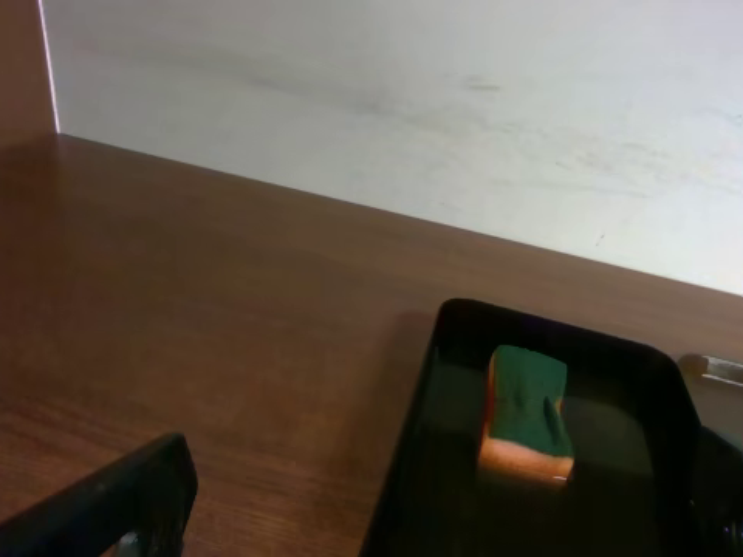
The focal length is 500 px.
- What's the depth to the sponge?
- 298 mm
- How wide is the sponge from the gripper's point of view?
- 48 mm
